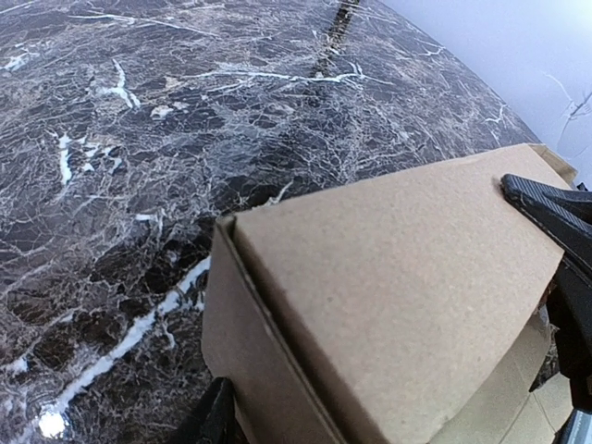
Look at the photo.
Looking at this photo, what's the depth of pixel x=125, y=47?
About 0.218 metres.
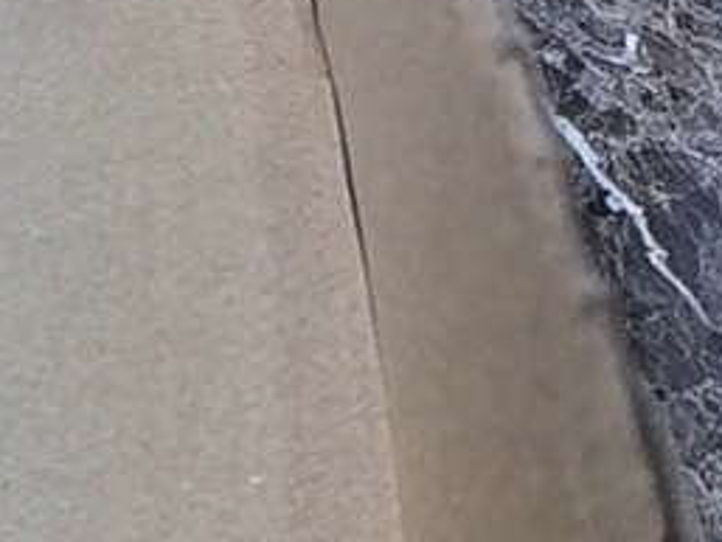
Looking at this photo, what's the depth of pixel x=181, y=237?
About 0.088 metres.
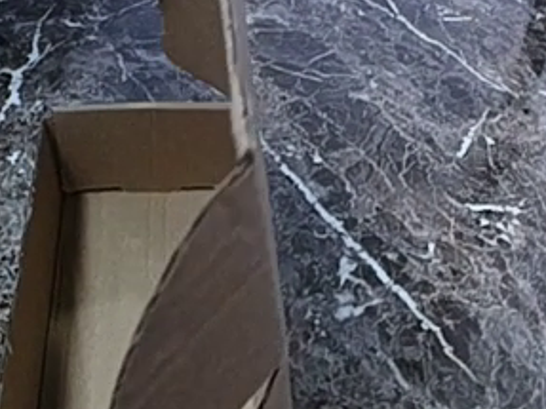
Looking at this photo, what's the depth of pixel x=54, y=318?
About 0.273 metres.
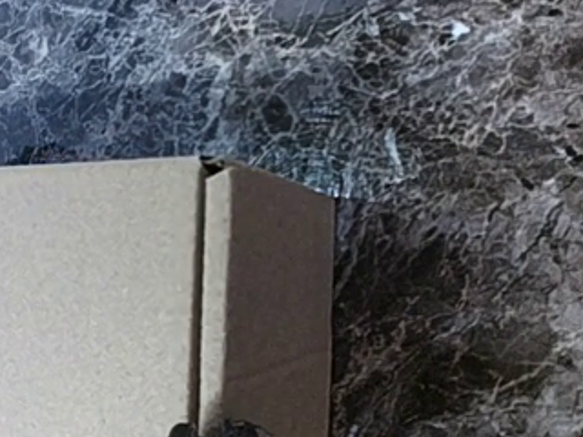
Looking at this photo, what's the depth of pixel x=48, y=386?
About 0.113 metres.
